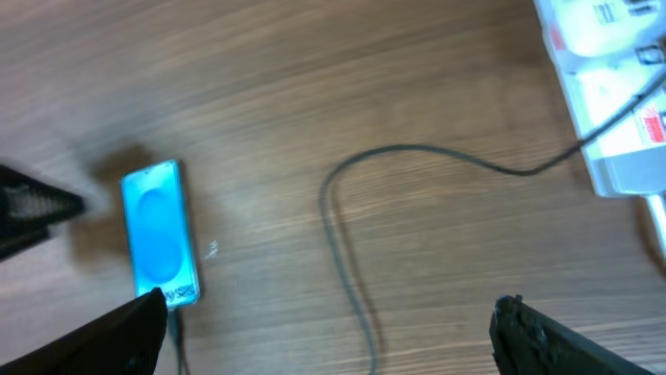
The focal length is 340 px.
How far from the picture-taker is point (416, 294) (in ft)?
0.945

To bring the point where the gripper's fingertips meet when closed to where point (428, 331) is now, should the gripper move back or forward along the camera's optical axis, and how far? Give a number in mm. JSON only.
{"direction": "forward", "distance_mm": 187}

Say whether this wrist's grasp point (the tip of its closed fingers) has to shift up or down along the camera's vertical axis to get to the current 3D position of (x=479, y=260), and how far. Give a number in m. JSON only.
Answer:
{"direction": "down", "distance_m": 0.027}

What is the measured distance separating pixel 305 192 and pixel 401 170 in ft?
0.299

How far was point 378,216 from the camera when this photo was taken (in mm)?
304

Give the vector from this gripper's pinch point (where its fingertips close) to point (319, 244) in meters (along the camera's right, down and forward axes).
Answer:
(-0.009, 0.018, 0.216)

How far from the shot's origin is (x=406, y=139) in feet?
1.011

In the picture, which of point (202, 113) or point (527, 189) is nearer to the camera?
point (527, 189)

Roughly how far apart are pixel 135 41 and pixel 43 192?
7.87 inches

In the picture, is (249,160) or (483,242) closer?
(483,242)

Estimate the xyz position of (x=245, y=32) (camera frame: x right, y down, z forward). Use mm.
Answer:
(-90, -164, 359)

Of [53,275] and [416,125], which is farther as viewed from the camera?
[53,275]

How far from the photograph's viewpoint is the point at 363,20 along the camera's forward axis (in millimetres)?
333

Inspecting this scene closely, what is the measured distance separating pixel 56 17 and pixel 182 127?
0.246 metres

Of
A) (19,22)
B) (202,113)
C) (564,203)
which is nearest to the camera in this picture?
(564,203)

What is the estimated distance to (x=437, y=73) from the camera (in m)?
0.311

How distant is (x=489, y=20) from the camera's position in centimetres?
30.8

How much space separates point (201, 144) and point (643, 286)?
404 millimetres

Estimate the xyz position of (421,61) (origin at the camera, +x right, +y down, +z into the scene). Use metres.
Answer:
(0.087, -0.117, 0.315)

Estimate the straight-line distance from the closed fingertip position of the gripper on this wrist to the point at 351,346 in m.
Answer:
0.225

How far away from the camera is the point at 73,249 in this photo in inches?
14.44

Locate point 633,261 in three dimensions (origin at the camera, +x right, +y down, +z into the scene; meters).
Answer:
(0.235, 0.058, 0.259)

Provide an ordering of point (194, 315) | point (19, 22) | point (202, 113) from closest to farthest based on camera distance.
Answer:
point (194, 315) < point (202, 113) < point (19, 22)

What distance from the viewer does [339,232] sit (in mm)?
309

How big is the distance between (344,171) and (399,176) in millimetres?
50

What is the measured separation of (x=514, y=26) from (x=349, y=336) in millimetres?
314

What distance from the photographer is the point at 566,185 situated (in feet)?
0.904
